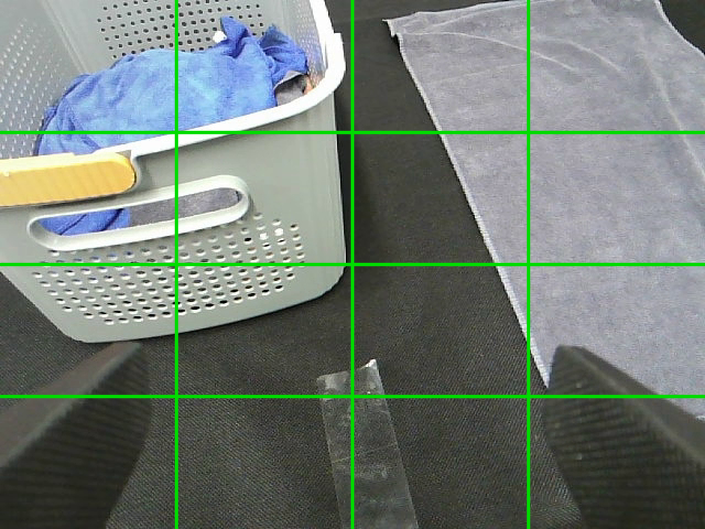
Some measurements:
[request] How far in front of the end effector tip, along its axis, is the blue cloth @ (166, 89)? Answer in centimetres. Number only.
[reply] 35.3
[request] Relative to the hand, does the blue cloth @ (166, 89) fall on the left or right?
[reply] left
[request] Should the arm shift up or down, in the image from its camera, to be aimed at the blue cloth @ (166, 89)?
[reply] up
